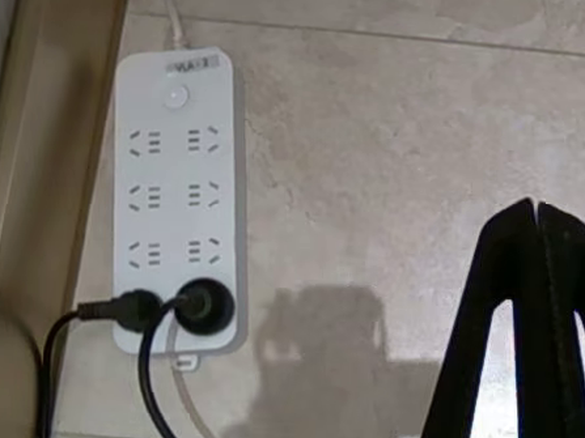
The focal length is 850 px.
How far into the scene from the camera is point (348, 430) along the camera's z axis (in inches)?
24.14

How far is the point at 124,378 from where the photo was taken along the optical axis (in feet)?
2.12

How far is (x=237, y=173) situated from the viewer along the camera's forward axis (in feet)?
2.12

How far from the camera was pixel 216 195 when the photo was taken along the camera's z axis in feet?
2.09

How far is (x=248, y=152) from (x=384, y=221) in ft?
0.39

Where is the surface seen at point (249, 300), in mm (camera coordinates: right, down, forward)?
(-29, 61, 648)

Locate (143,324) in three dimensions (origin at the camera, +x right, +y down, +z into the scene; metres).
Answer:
(-0.099, 0.073, 0.610)

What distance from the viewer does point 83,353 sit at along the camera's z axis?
0.66 metres

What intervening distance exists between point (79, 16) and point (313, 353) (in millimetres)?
294

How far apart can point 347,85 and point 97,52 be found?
188 mm

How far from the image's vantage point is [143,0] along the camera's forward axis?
0.72m

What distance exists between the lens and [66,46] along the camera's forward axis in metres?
0.64

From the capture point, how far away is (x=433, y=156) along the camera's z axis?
65.0 centimetres

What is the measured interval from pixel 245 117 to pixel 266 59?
50 millimetres

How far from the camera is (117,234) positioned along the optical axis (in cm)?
64.4

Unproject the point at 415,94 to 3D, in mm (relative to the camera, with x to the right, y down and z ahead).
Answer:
(97, -97, 664)

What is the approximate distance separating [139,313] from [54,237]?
0.293 ft
